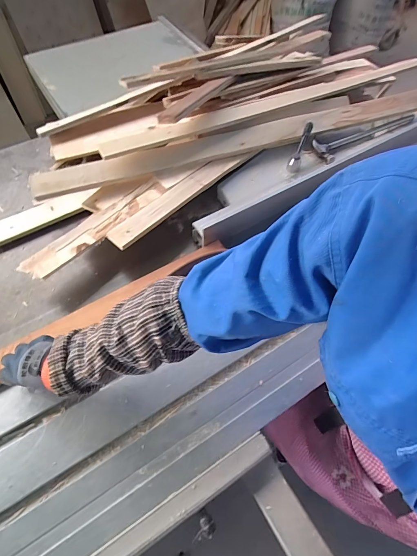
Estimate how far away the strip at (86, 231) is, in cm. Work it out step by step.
Edge pixels: (25, 273), (150, 178)
Actual span: about 33.7 cm
Span in the image = sqrt((150 - 25)^2 + (273 - 178)^2) = 157 px
Focal length: about 320 px
Distance from the camera = focal length * actual span / span in the image = 320 * 33.7 / 157 = 68.7 cm
